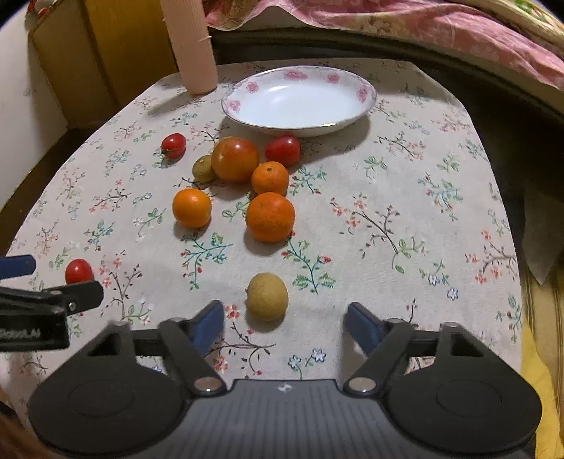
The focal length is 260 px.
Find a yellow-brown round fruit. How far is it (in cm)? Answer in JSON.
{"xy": [266, 296], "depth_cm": 15.0}
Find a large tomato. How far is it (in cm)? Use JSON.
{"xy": [235, 160], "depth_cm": 20.6}
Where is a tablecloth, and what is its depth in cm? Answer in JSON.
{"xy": [440, 197], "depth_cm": 20.2}
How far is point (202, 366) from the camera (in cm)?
6.4
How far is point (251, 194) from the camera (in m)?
0.23
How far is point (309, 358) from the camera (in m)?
0.15
